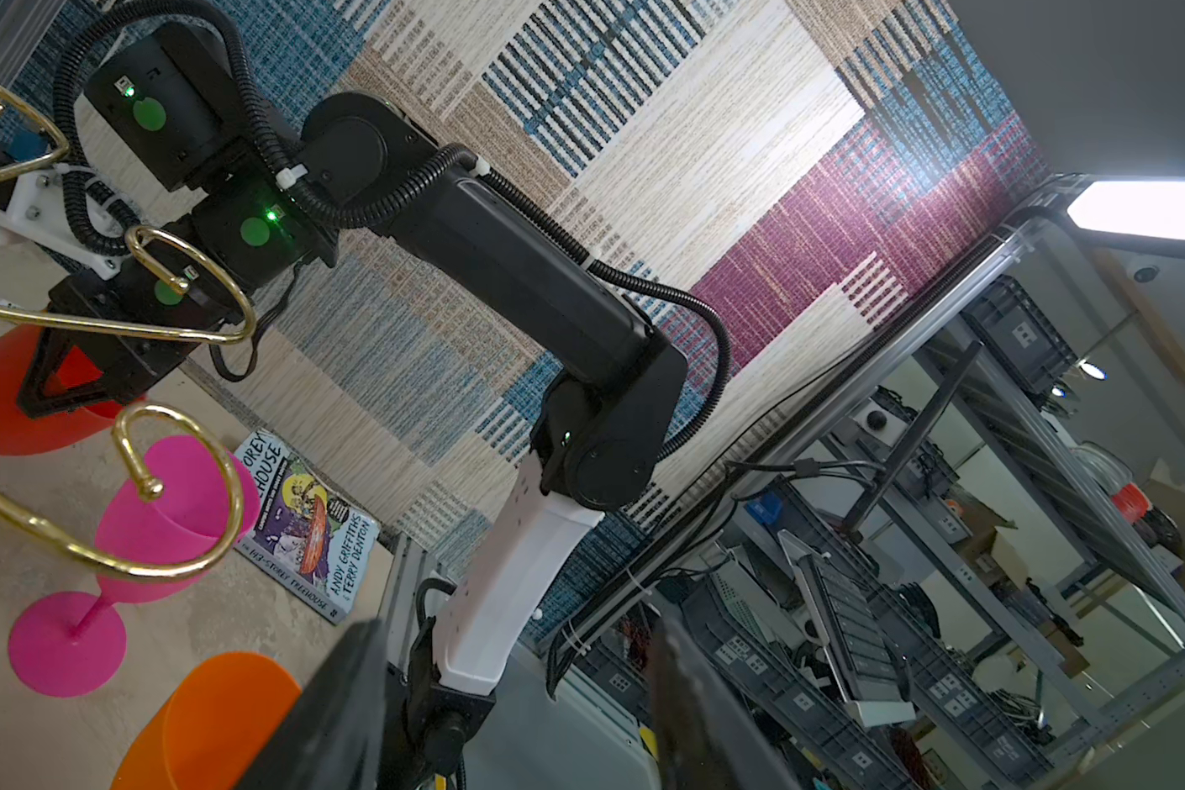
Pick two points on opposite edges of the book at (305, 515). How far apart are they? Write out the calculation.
Actual size ≈ 12.7 cm
Opposite edges: (261, 568), (330, 487)
Size in the image = √((330 − 261)² + (568 − 487)²) = 106 px
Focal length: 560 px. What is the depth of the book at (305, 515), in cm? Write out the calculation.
Distance from the camera = focal length × actual size ÷ size in the image = 560 × 12.7 ÷ 106 = 67.1 cm
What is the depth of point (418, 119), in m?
0.68
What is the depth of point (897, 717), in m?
0.73
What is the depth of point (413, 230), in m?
0.32
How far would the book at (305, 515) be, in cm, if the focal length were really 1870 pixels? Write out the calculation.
Distance from the camera = focal length × actual size ÷ size in the image = 1870 × 12.7 ÷ 106 = 224.0 cm
